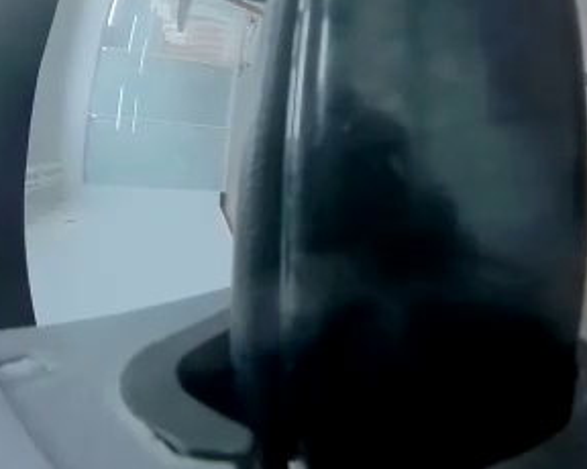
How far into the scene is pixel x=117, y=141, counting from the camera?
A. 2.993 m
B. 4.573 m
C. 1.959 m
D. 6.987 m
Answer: B.
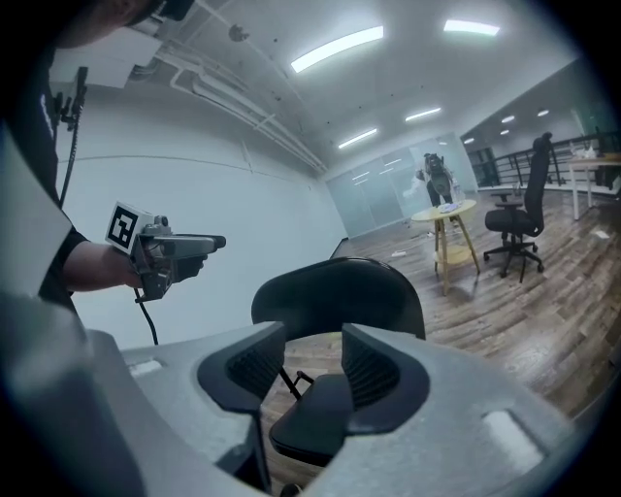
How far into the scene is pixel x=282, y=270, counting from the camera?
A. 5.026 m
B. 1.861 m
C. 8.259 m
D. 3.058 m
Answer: B.
